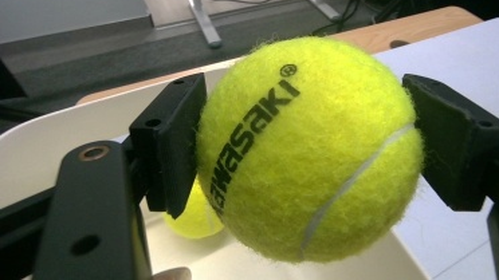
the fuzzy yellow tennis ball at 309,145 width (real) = 67 mm.
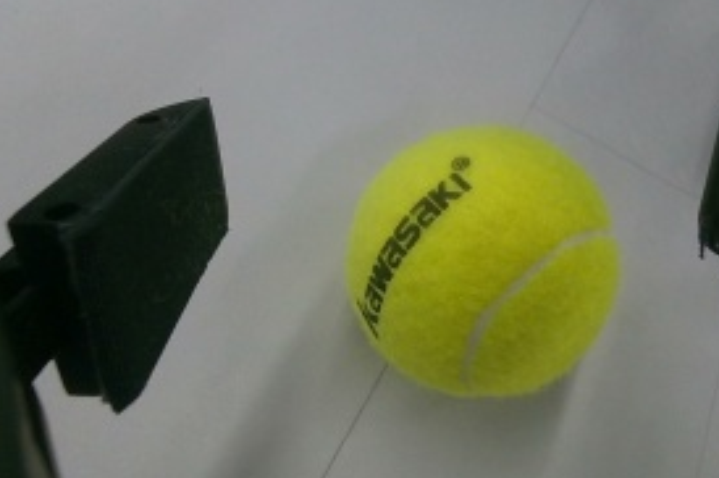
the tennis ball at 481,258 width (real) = 62 mm.
